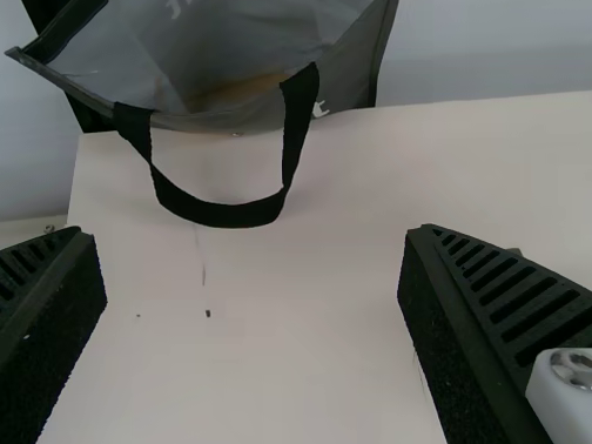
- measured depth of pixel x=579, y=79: 81 centimetres.
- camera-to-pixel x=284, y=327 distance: 39 centimetres.
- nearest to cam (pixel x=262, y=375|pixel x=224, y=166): Pixel x=262, y=375.
